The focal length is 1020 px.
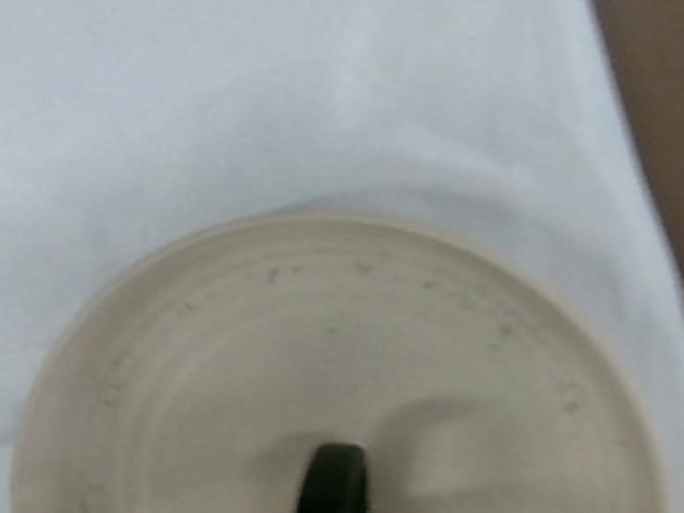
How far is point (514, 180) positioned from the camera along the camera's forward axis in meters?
0.332

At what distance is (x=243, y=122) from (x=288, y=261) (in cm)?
4.8

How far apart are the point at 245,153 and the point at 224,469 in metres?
0.113

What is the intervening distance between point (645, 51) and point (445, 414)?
0.136 metres

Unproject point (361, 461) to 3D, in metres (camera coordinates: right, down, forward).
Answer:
(0.007, 0.067, 0.331)

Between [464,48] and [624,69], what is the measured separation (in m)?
0.051

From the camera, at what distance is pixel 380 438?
1.157 feet

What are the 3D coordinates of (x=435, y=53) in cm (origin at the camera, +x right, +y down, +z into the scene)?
(3.0, -6.4, 32.9)

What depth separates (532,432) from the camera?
343 millimetres

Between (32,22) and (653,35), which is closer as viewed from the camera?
(653,35)

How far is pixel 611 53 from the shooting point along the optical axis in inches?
12.62

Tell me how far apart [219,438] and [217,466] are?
1.1 centimetres

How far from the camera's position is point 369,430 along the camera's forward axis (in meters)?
0.353

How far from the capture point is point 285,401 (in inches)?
14.00

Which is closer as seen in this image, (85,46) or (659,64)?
(659,64)

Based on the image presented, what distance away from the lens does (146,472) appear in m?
0.370

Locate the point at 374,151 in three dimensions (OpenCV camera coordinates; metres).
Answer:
(0.011, -0.034, 0.338)

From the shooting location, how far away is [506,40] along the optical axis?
32.4cm

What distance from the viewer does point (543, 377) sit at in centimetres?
33.8
